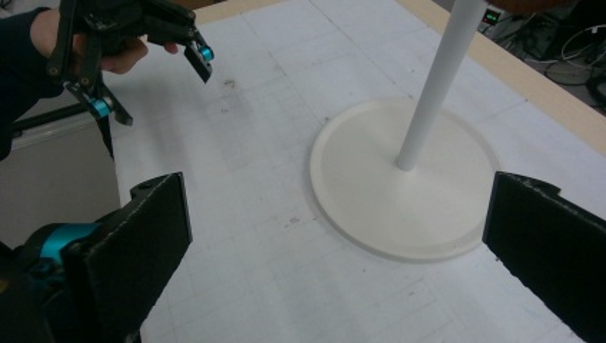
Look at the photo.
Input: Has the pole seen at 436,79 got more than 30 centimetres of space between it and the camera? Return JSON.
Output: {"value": false}
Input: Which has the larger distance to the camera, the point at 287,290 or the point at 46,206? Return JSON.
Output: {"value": "point at 46,206"}
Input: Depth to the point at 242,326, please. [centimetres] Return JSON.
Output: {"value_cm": 26.3}
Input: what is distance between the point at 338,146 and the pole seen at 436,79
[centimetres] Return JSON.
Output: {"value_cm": 13.5}
